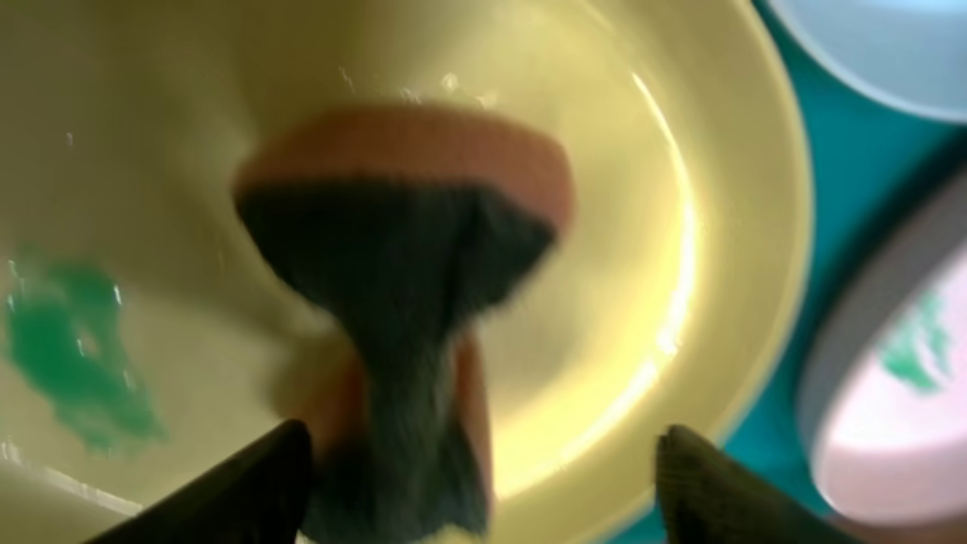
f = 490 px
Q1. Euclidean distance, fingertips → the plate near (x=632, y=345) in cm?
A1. 5.5

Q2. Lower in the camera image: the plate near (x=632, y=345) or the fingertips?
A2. the fingertips

